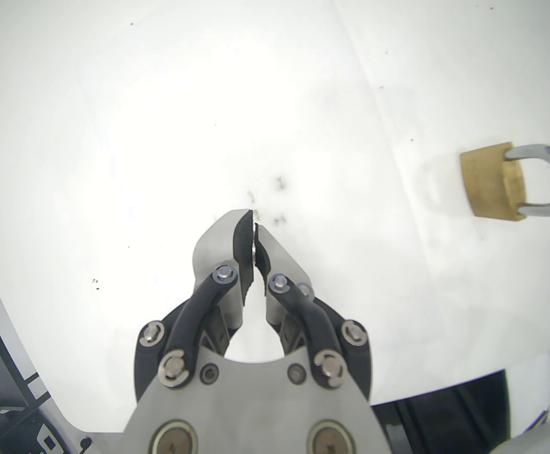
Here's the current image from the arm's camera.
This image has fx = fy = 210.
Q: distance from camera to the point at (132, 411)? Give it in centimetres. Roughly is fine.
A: 21 cm.
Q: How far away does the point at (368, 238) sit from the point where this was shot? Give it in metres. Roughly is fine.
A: 0.15 m.
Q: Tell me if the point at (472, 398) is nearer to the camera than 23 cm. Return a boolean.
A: False
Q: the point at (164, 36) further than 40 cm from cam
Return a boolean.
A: False
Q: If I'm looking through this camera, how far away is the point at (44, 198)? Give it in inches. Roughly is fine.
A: 7 in.
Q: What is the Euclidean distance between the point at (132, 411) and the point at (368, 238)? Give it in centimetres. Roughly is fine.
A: 30 cm.
